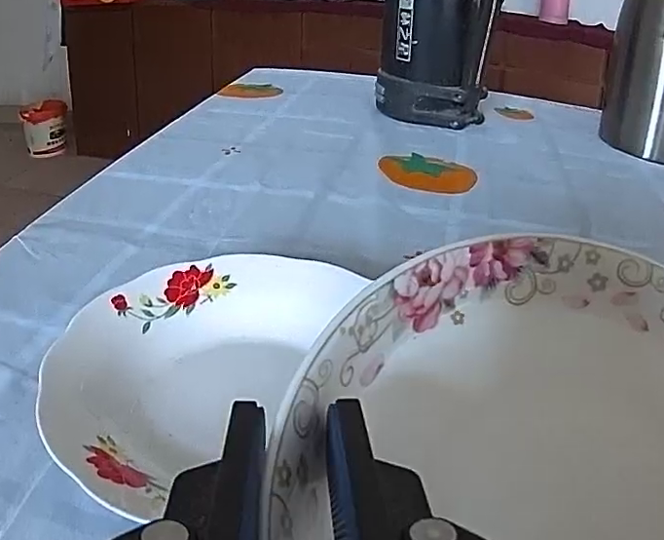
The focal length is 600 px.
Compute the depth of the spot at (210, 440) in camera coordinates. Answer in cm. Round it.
24
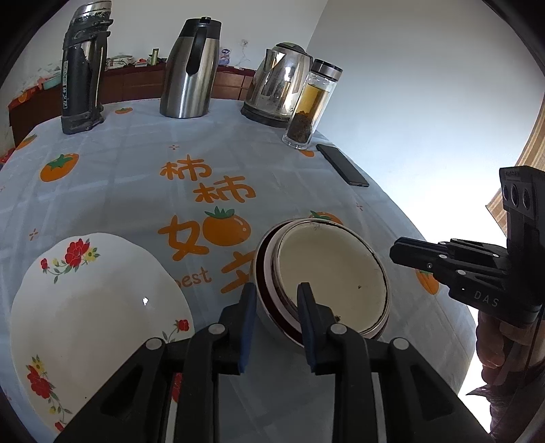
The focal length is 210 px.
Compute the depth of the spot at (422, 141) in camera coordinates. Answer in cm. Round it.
112
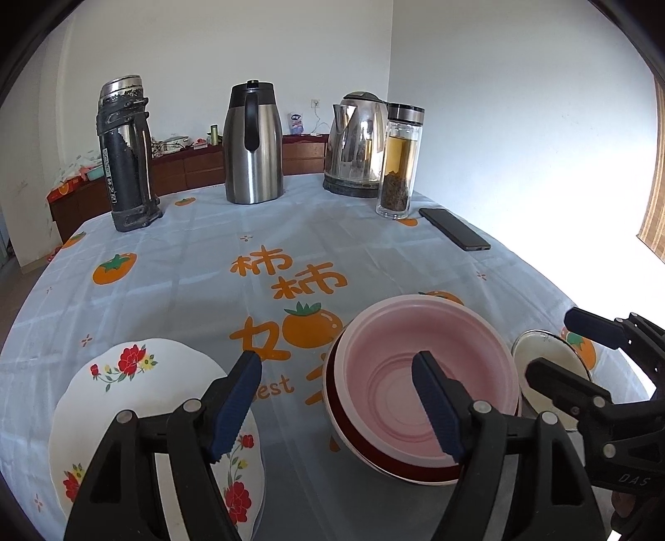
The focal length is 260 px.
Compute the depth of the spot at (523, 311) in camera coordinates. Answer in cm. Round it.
27
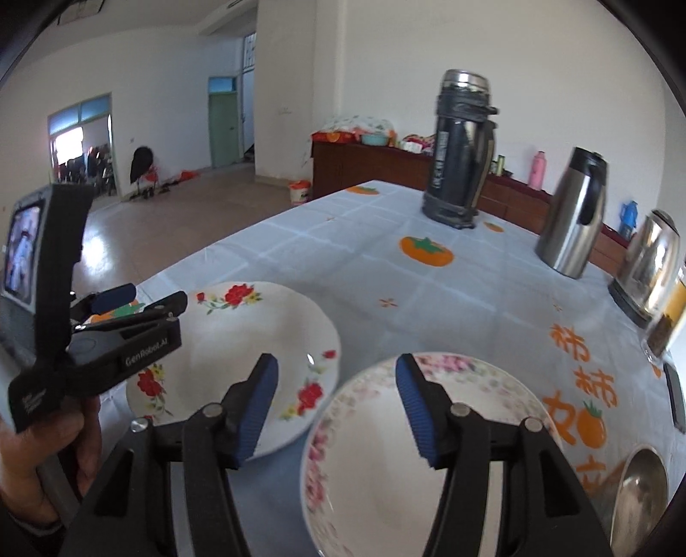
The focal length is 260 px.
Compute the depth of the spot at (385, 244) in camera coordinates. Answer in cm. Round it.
40
